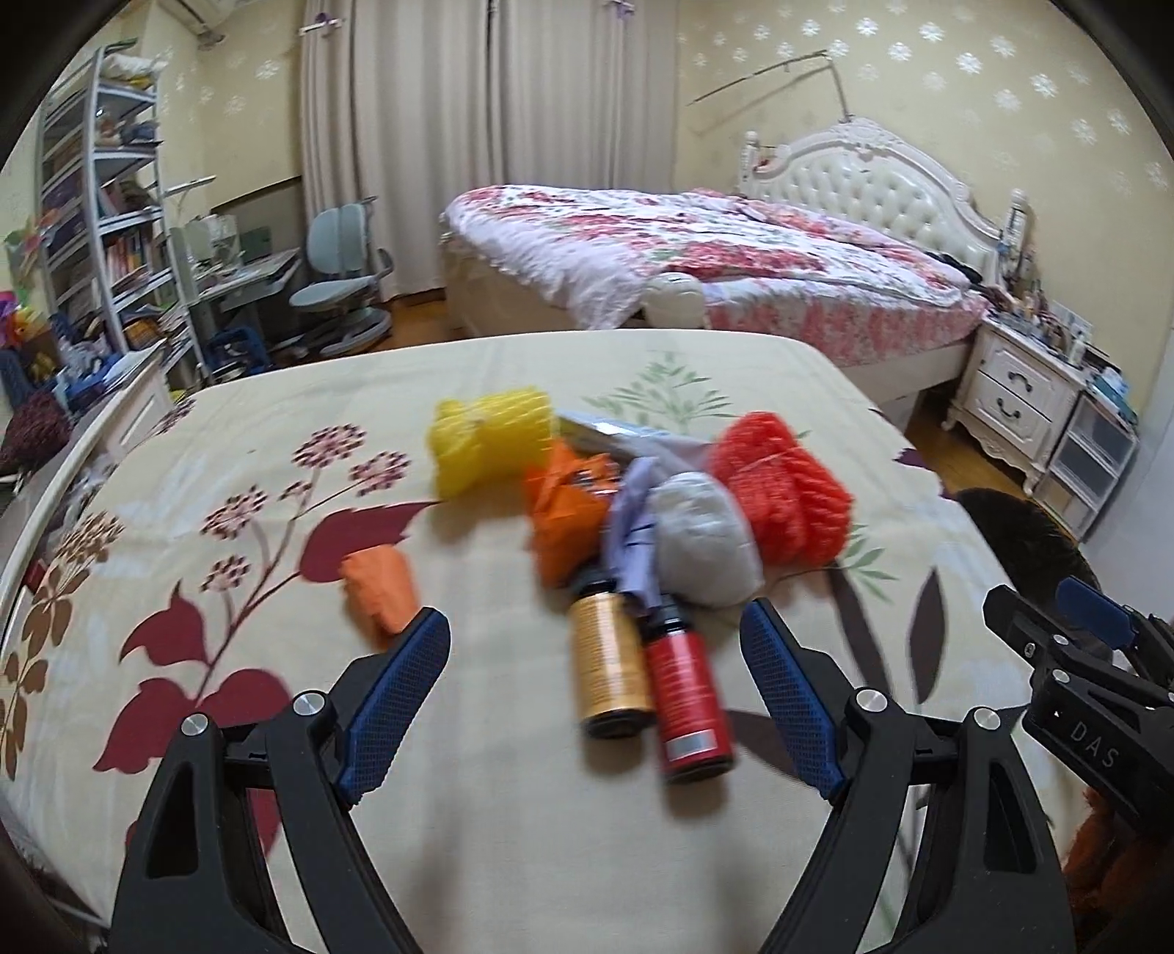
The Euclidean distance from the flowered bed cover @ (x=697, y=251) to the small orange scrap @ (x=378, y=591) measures 76.6 centimetres.
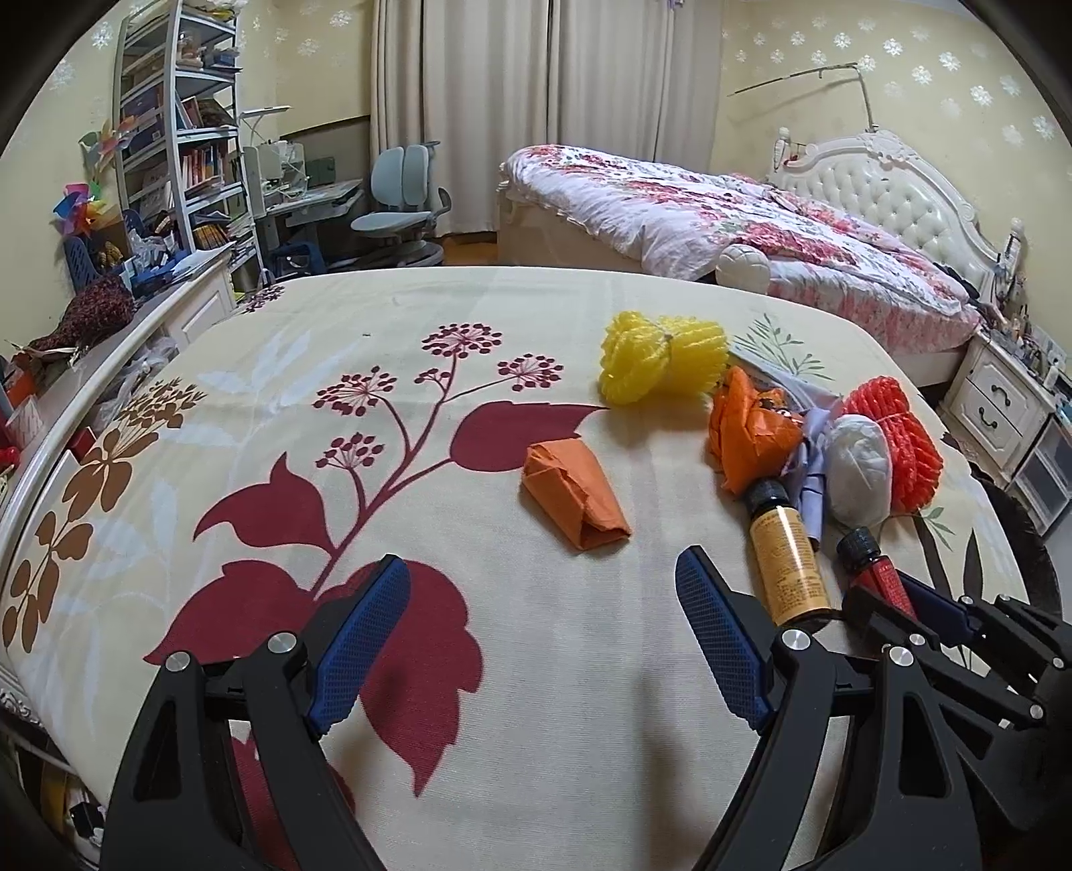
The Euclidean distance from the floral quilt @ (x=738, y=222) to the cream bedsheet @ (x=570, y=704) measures 84.5 centimetres.
